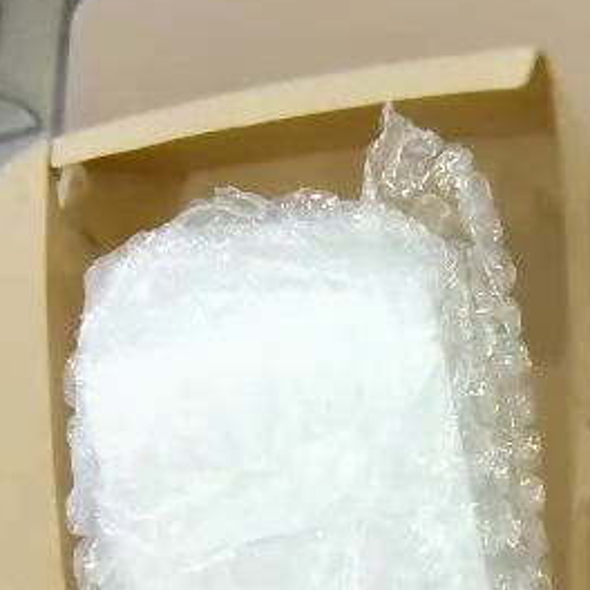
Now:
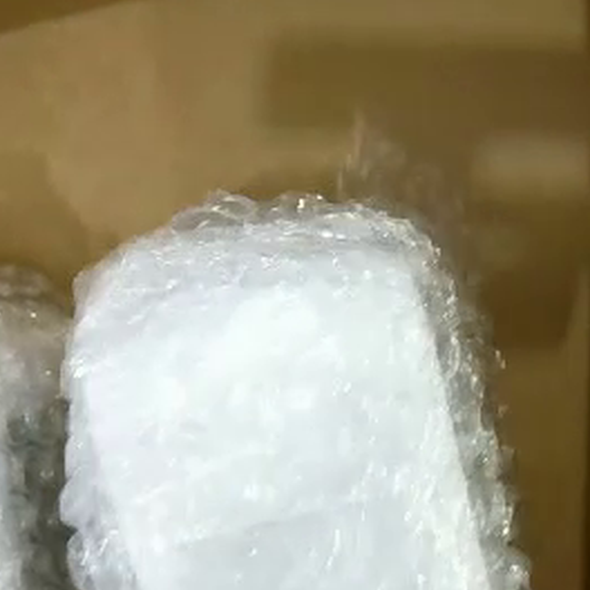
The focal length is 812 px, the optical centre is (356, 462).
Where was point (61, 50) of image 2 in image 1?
[278, 181]
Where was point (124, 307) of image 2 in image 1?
moved
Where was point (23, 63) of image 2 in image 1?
[255, 187]
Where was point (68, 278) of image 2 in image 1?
hidden
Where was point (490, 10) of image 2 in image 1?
[524, 164]
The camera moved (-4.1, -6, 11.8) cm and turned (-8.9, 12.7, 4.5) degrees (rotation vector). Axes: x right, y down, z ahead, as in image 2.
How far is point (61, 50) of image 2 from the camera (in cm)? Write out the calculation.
Match in image 1: (278, 181)
Lens distortion: too large to triangulate
Depth by eye ~ 17.4 cm
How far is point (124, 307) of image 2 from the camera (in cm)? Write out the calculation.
Match in image 1: it moved, so can't triangulate
Depth by eye ~ 9.8 cm
